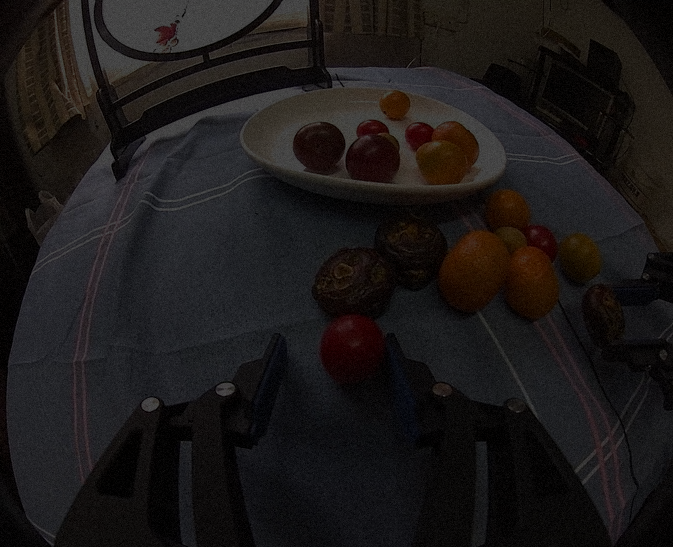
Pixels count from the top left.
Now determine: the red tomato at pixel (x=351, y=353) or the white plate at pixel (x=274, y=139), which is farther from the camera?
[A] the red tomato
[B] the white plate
[B] the white plate
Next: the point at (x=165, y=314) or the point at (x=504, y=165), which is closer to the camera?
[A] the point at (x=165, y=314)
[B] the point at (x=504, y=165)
[A] the point at (x=165, y=314)
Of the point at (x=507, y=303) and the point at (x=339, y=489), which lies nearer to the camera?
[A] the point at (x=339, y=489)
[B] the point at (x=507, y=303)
[A] the point at (x=339, y=489)
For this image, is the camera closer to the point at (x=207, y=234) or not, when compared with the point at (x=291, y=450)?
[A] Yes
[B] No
[B] No
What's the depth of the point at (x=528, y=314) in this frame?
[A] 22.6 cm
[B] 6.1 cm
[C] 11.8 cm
[C] 11.8 cm
